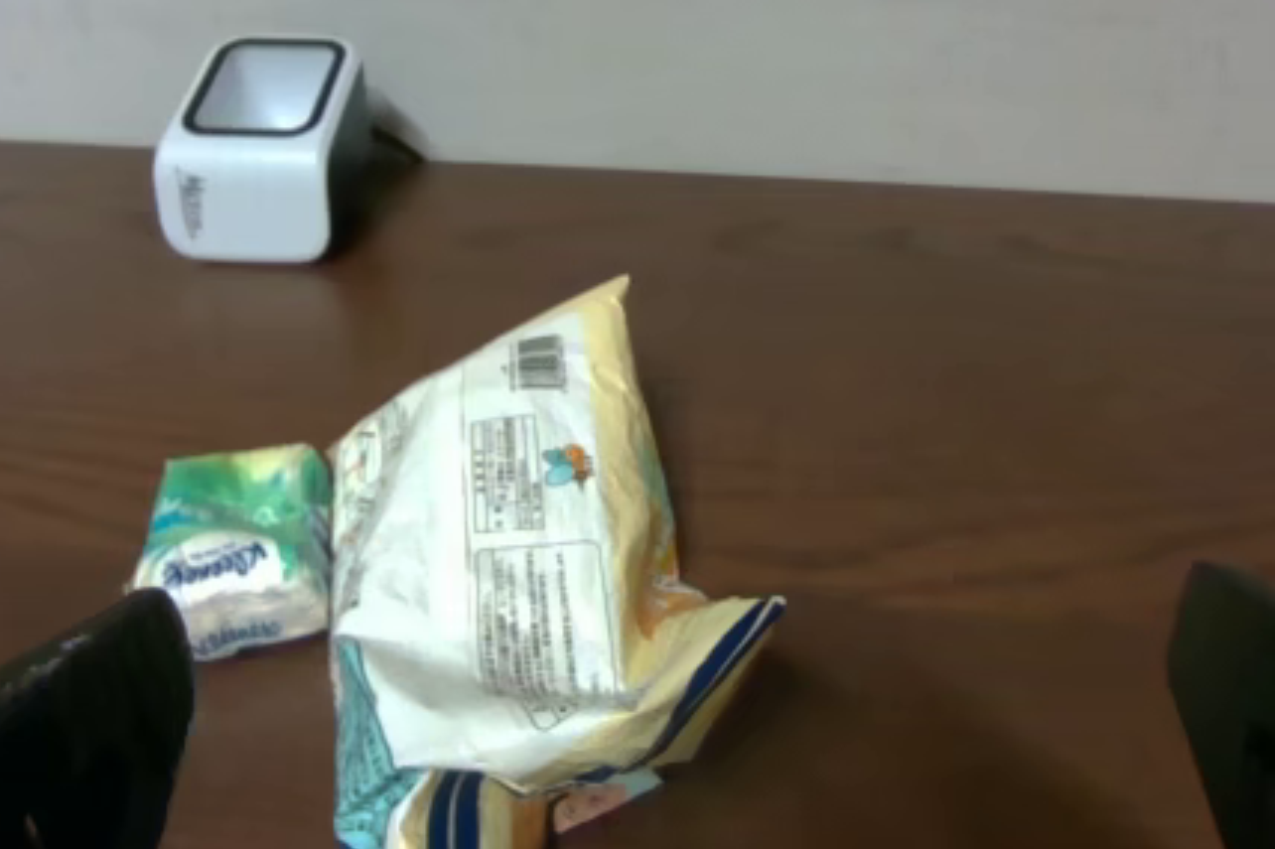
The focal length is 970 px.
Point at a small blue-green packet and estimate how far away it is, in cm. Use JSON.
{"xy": [233, 558], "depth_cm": 27.6}
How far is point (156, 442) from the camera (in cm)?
37.6
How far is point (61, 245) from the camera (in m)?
0.52
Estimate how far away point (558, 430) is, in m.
0.29
